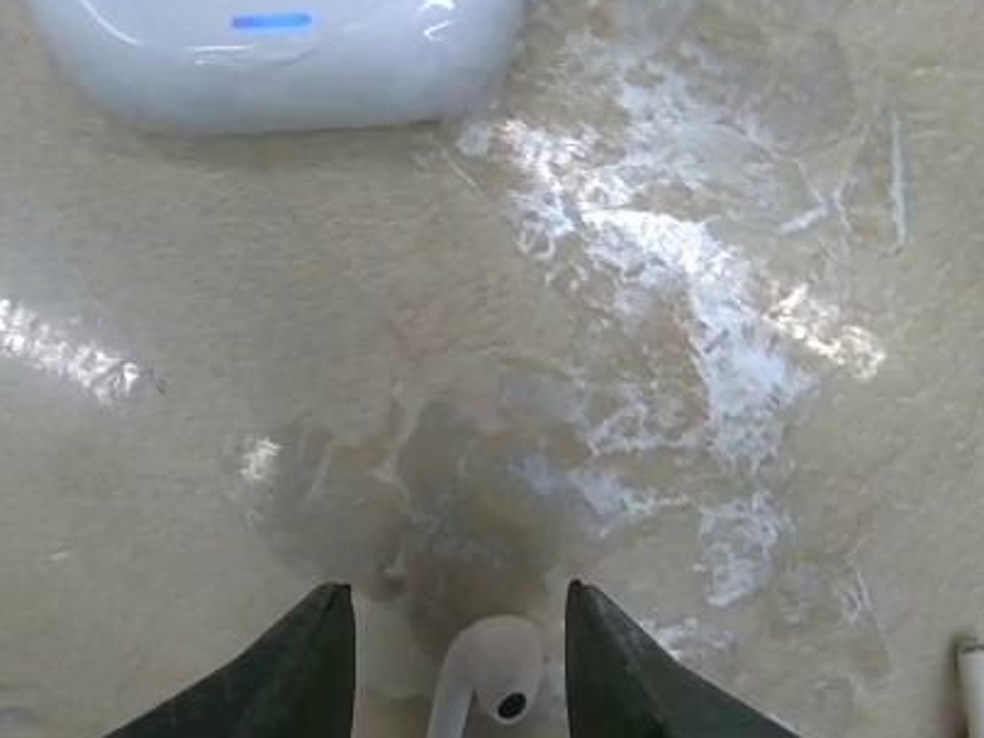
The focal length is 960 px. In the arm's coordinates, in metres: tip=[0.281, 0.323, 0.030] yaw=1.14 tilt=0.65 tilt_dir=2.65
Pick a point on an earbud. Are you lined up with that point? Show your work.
Earbud: at (493, 663)
Spot straight below the gripper: (454, 567)
Offset right in the picture ~ 0.007 m
Offset up in the picture ~ -0.018 m
Picture right, in the arm's axes = (cos(yaw), sin(yaw)) = (cos(1.14), sin(1.14)) = (0.418, 0.909)
Picture up, in the arm's axes = (-sin(yaw), cos(yaw)) = (-0.909, 0.418)
Move = offset right * picture right + offset up * picture up = 0.007 * (0.418, 0.909) + (-0.018) * (-0.909, 0.418) = (0.019, -0.001) m
New position = tip + move = (0.281, 0.323) + (0.019, -0.001) = (0.300, 0.322) m
Distance to move = sqrt(0.019**2 + (-0.001)**2) = 0.019 m
Lined up (within 0.02 m)? 0.019 < 0.02, so yes
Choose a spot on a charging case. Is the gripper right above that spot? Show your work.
Charging case: at (200, 10)
Spot straight below the gripper: (454, 567)
Offset right in the picture ~ -0.033 m
Offset up in the picture ~ 0.083 m
Picture right, in the arm's axes = (cos(yaw), sin(yaw)) = (cos(1.14), sin(1.14)) = (0.418, 0.909)
Picture up, in the arm's axes = (-sin(yaw), cos(yaw)) = (-0.909, 0.418)
Move = offset right * picture right + offset up * picture up = -0.033 * (0.418, 0.909) + 0.083 * (-0.909, 0.418) = (-0.089, 0.005) m
New position = tip + move = (0.281, 0.323) + (-0.089, 0.005) = (0.192, 0.328) m
Distance to move = sqrt((-0.089)**2 + 0.005**2) = 0.089 m
Lined up (within 0.02 m)? 0.089 >= 0.02, so no
